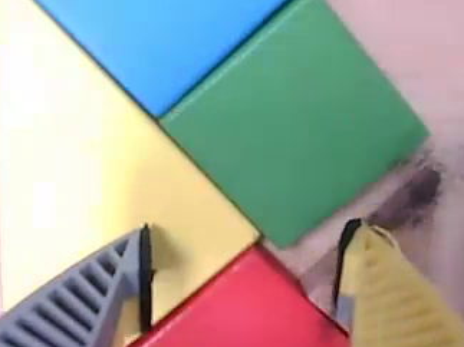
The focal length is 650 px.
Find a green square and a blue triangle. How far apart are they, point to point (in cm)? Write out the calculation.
Green square: pixel (298, 122), depth ~ 11.7 cm
Blue triangle: pixel (160, 29), depth ~ 11.2 cm
Gap in the image plane ~ 2.9 cm
Depth gap = 11.7 - 11.2 = 0.5 cm
Distance = sqrt(gap in the image plane**2 + depth gap**2) = sqrt(2.9**2 + 0.5**2) = 2.9 cm
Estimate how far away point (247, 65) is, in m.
0.113
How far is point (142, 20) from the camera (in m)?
0.111
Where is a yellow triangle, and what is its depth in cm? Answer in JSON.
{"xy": [89, 169], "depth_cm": 12.0}
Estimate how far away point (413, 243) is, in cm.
13.4
